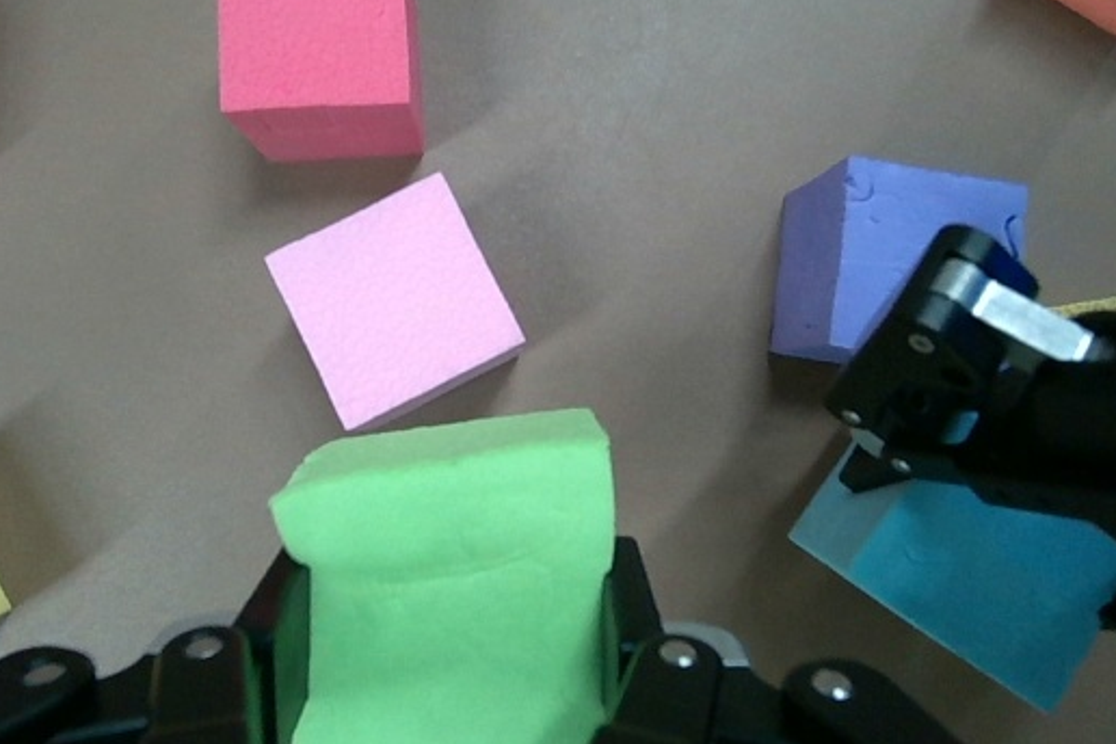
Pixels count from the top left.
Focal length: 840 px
Q: After turning the picture upside down, would the green block at (453, 541) end up nearer the bottom edge than the cube at (861, 223)?
A: no
Q: If the screen darkens row by row starting at the top, which of the green block at (453, 541) or the cube at (861, 223) goes dark first?
A: the cube
Q: Using pixel coordinates with the origin at the top-left corner, does the cube at (861, 223) have a smaller x value than the pale pink block at (401, 310)?
A: no
Q: In the camera's image, would moving the cube at (861, 223) straight to the right head it toward the pale pink block at (401, 310)?
A: no
Q: Suppose someone stood far beyond both objects, looking straight back toward the camera. Which would be nearer to them, the green block at (453, 541) or the pale pink block at (401, 310)?
A: the pale pink block
